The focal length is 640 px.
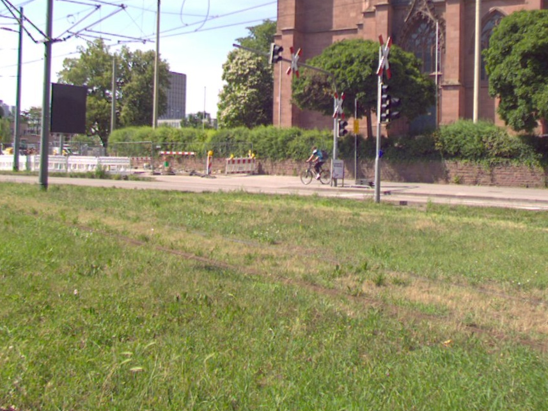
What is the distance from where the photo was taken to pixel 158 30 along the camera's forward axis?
163 feet

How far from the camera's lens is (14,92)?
39.0m

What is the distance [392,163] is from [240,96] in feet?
122

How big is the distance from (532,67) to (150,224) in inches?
746

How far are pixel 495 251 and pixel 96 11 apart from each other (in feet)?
65.6

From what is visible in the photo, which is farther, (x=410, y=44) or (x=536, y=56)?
(x=410, y=44)

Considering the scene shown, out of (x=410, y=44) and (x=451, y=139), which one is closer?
(x=451, y=139)

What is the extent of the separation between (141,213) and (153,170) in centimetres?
3162

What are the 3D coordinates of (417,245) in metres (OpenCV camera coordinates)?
(2.44, 0.65, 10.85)

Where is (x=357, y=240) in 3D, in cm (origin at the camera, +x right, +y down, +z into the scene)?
(155, 61, 1194)

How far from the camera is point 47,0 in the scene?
22.9m

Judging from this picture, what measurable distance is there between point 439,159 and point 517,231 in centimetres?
1830

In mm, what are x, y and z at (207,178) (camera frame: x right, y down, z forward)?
(-4474, -1840, 43393)

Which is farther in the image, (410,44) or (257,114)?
(257,114)

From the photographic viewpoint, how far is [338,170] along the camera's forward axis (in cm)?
2989

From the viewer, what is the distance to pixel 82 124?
42090 mm

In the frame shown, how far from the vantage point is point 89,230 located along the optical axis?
12.7 meters

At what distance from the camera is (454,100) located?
4044 centimetres

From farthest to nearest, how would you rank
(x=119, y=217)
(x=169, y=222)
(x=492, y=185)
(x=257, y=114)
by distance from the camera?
(x=257, y=114), (x=492, y=185), (x=119, y=217), (x=169, y=222)

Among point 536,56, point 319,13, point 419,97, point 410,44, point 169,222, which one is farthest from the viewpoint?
point 319,13

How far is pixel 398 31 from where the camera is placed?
43259 millimetres

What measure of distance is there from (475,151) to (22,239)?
23.9 metres

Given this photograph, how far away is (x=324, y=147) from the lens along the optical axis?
122 ft
